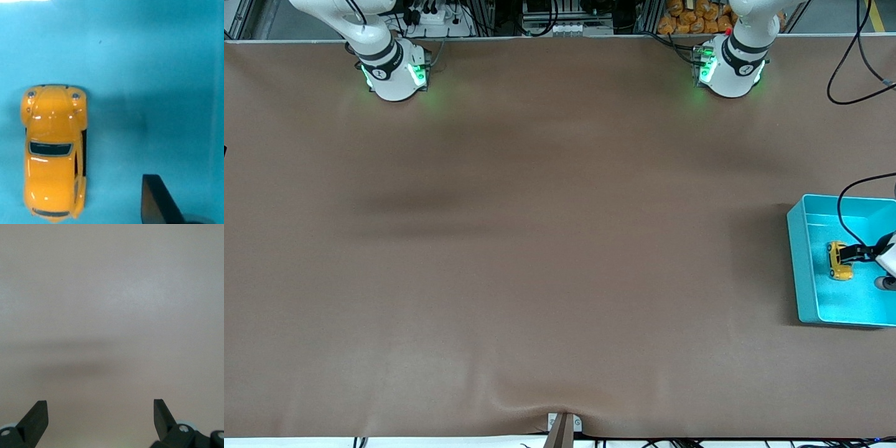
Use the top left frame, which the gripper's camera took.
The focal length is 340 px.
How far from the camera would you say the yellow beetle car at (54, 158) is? 22.0 cm
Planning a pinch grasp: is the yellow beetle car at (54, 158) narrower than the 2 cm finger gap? No
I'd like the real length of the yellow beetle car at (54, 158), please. 9.6 cm
